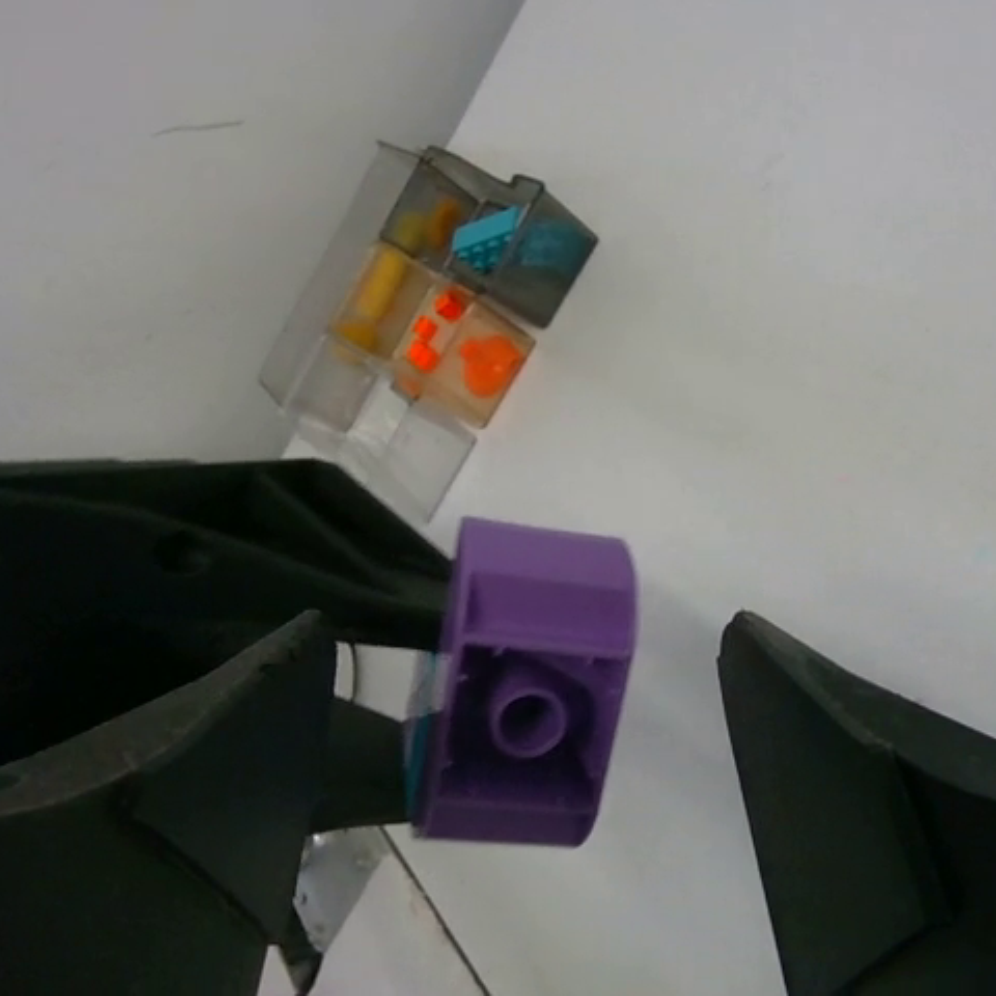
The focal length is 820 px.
How far is the small purple brick from where the picture was taken? (in mm)
153mm.
Is the breadth of the orange stud located at (x=492, y=357) smaller than 100mm?
Yes.
The small purple brick located at (x=519, y=696) and the orange stud located at (x=492, y=357): distance? (in mm)
421mm.
please estimate depth for the orange stud located at (x=492, y=357)
(in mm)
551mm.
